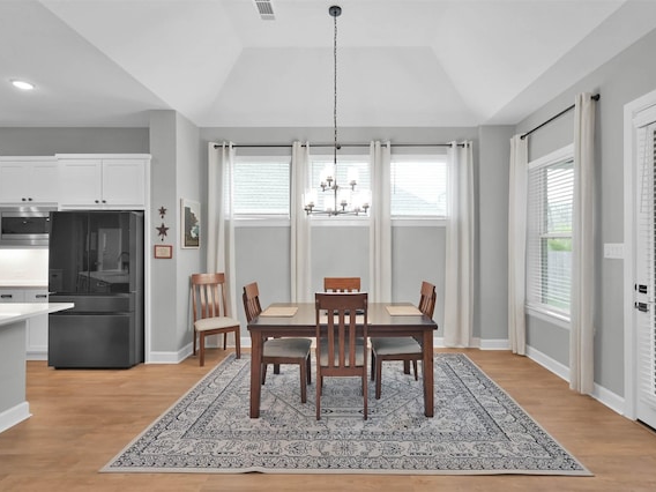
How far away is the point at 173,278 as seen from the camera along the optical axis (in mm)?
4579

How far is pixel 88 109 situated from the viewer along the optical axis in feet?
14.7

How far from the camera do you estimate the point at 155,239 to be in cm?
458

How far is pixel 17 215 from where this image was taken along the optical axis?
470cm

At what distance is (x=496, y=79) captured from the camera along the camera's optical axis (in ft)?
13.3

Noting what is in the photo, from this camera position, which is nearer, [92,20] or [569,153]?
[92,20]

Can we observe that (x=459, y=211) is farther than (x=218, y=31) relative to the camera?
Yes

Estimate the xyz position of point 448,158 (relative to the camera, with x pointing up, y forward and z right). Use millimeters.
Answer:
(1127, 5143, 1565)

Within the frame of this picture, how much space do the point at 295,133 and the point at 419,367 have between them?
3268 millimetres

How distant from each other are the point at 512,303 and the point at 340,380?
2.35 m

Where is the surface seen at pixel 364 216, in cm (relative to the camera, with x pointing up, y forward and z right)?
(38, 522, 48)

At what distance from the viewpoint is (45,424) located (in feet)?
9.94

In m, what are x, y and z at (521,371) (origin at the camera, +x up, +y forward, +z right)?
(-1.30, 4.08, 2.00)

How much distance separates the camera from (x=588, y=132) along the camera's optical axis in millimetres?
3276

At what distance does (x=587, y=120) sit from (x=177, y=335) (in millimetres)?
4577

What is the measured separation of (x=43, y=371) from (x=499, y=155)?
18.8 feet

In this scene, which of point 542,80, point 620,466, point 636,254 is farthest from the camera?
point 542,80

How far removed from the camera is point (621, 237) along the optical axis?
3024 millimetres

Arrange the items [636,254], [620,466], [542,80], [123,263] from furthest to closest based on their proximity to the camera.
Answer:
[123,263] > [542,80] > [636,254] > [620,466]

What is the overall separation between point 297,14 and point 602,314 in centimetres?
389

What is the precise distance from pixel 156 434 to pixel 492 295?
12.9ft

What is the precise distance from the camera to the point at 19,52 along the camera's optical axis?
3.26m
